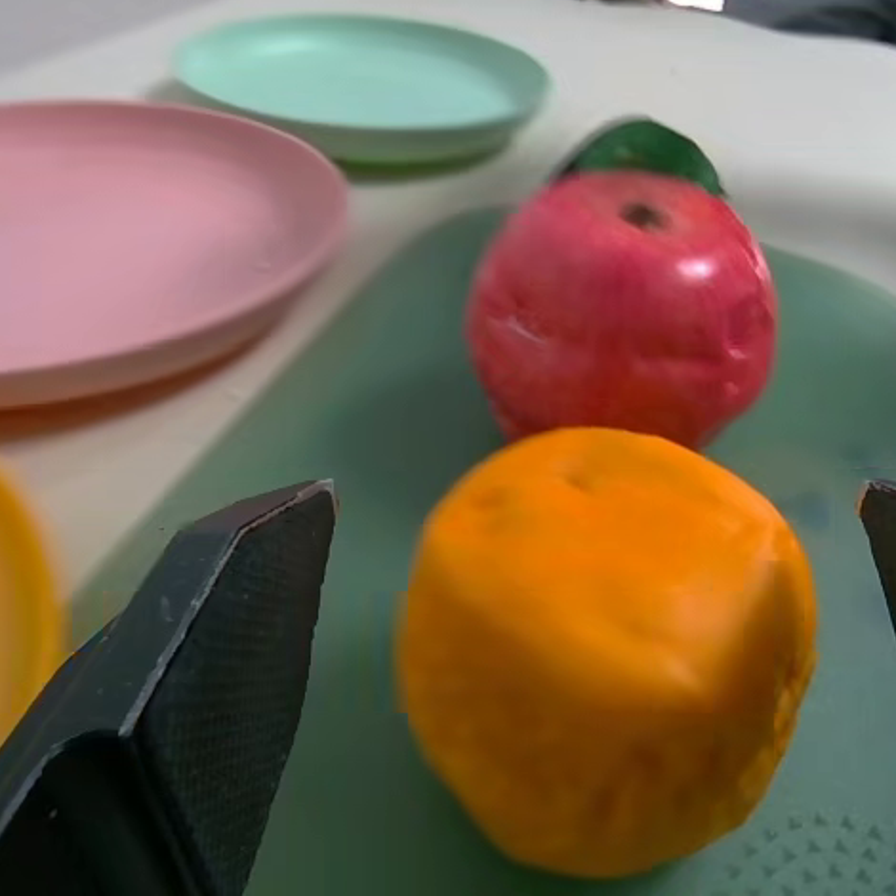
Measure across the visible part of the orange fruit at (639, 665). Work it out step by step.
Physical size ≈ 5.8 cm
Edge pixels: (407, 592), (798, 715)
Size in pixels = sqrt((798 - 407)^2 + (715 - 592)^2) = 410 px
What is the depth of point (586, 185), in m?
0.175
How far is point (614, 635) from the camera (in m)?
0.093
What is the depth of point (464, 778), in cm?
10.4
